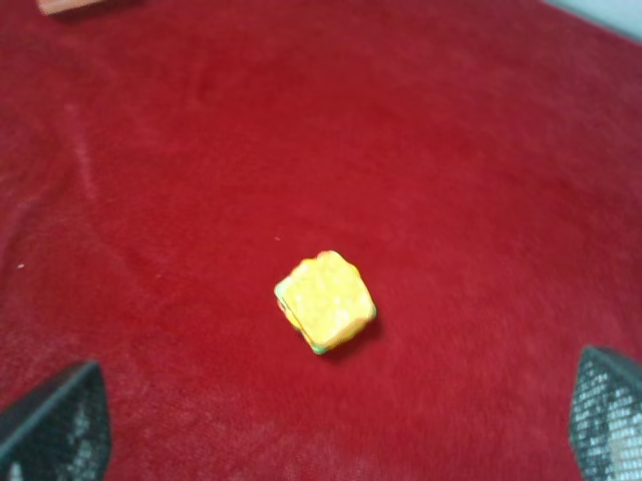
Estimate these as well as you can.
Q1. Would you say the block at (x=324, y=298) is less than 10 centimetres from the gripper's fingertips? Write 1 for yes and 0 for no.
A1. 0

